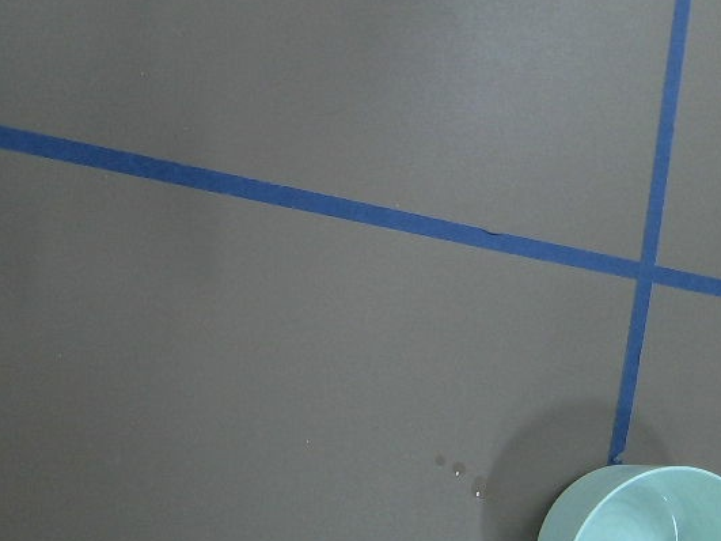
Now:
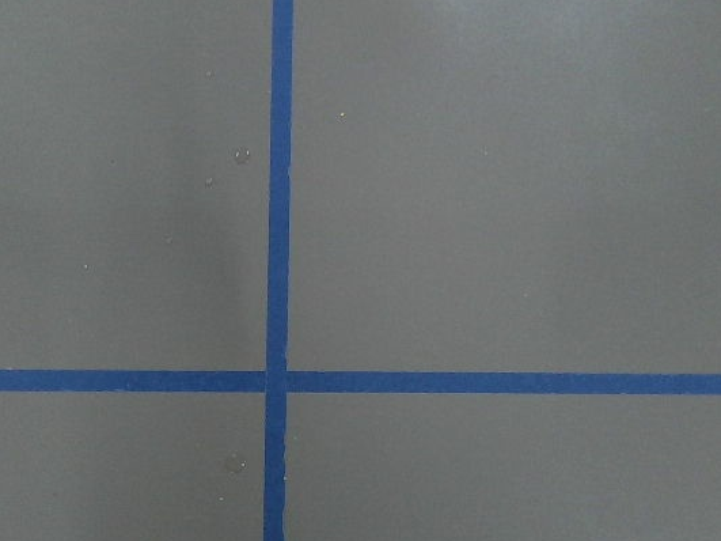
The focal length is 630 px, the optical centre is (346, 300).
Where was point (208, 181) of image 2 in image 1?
out of view
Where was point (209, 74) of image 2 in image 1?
out of view
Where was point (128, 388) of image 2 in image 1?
out of view
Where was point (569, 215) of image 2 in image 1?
[210, 8]
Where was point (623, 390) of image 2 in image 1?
[234, 195]
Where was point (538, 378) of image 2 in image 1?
[146, 165]
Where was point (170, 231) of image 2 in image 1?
out of view
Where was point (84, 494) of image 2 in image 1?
out of view
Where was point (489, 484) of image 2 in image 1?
[74, 261]
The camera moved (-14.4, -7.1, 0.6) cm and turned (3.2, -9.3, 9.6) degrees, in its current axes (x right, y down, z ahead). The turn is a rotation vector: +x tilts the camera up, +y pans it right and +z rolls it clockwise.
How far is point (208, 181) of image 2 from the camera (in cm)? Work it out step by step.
In image 1: out of view, so can't triangulate
Depth by eye ≈ 30.1 cm
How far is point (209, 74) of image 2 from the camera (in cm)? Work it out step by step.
In image 1: out of view, so can't triangulate
Depth by eye ≈ 30.5 cm
